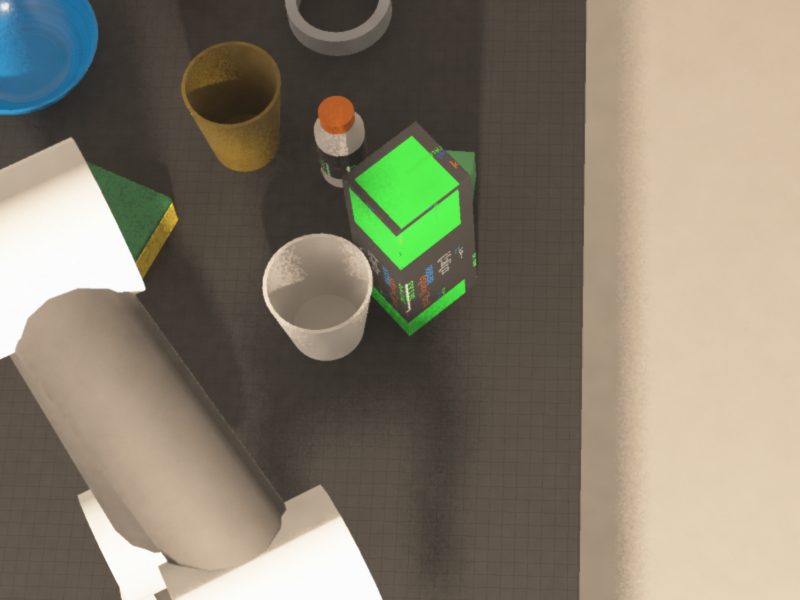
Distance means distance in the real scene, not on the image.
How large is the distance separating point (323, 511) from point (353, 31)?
831 mm

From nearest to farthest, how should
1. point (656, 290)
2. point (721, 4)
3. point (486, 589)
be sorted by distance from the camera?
point (486, 589) → point (656, 290) → point (721, 4)

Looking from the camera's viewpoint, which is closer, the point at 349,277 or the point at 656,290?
the point at 349,277

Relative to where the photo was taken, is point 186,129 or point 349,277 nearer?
point 349,277

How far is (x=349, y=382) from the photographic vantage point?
5.485 ft

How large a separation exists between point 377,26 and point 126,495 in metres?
0.843

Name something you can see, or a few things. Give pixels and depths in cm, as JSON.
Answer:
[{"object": "cup", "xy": [236, 98], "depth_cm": 176.2}, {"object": "box", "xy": [413, 226], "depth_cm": 152.5}]

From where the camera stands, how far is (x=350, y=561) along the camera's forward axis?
101.9cm

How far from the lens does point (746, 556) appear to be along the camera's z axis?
94.42 inches

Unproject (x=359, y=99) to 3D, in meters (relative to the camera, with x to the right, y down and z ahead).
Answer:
(-0.036, -0.179, 1.786)

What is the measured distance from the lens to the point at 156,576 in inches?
56.02

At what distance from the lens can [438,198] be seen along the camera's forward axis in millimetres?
1523

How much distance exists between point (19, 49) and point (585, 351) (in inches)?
37.54

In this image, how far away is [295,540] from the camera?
40.33 inches

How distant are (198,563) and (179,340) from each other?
685mm

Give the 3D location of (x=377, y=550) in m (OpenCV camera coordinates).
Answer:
(-0.018, 0.201, 1.609)

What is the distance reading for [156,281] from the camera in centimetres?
172.2

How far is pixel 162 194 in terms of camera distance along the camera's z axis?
171.3 cm
